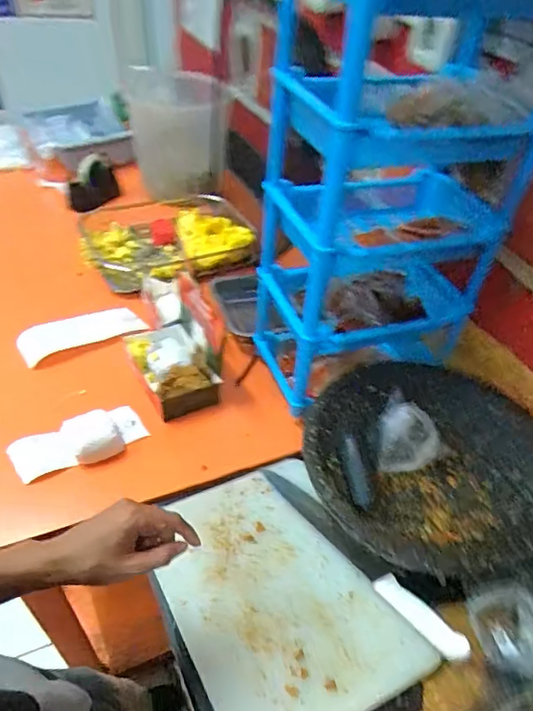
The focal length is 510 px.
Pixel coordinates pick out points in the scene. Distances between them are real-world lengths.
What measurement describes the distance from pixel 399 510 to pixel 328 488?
10.3cm

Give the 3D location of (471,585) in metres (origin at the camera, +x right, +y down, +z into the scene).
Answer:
(0.261, 0.292, 0.595)

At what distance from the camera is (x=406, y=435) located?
71.3cm

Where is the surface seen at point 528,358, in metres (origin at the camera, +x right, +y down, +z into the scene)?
(0.396, 0.012, 0.773)

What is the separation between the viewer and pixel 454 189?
0.825 metres

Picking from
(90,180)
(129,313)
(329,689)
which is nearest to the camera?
(329,689)

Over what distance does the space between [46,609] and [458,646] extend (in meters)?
0.645

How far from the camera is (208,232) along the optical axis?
118.6cm

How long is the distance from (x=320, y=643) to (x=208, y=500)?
9.90 inches

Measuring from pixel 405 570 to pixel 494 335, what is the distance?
1.351 ft

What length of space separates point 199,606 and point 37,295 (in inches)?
51.38

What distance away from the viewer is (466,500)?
67.8 cm

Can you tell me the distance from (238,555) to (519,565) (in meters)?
0.361

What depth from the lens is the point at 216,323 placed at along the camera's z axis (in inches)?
33.06

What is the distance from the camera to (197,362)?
2.912 feet

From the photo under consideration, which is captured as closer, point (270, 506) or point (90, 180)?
point (270, 506)

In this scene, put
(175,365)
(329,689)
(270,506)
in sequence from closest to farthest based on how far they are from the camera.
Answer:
(329,689)
(270,506)
(175,365)

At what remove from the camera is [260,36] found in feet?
4.886

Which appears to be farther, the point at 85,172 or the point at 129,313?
the point at 85,172

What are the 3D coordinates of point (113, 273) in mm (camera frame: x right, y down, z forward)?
(-314, -155, 1095)

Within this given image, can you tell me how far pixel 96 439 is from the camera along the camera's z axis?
75.0cm

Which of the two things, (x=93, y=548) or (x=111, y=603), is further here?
(x=111, y=603)

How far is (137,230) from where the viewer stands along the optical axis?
1.201 metres
